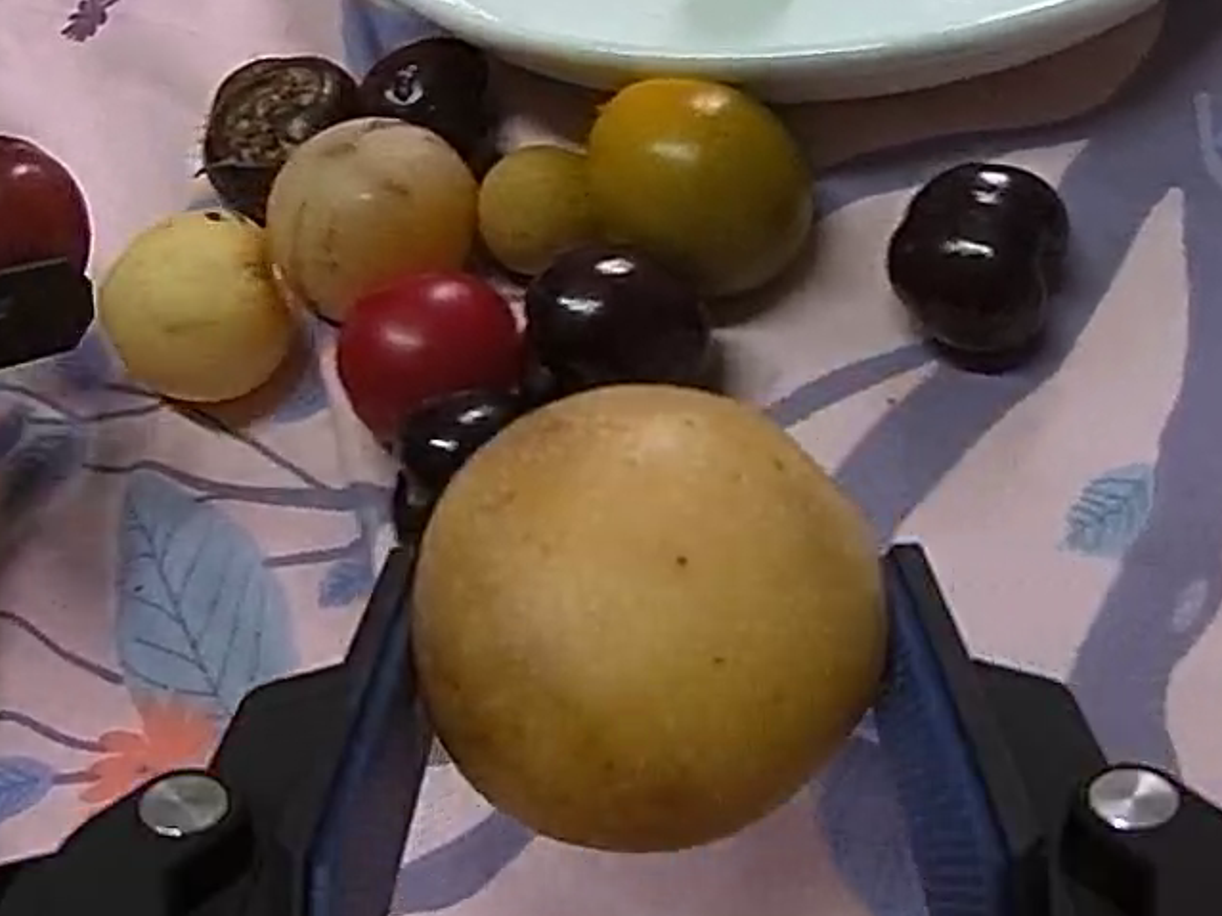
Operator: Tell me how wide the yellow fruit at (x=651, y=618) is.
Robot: About 4.5cm across.
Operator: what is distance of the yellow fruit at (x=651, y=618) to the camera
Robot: Depth: 9.8cm.
